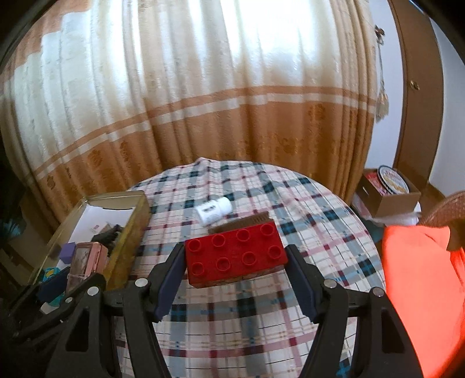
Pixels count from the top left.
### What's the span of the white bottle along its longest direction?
approx. 5.8 centimetres

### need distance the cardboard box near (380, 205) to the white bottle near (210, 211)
approx. 82.0 centimetres

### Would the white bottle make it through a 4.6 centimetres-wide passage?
yes

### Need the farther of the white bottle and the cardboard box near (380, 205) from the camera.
the cardboard box

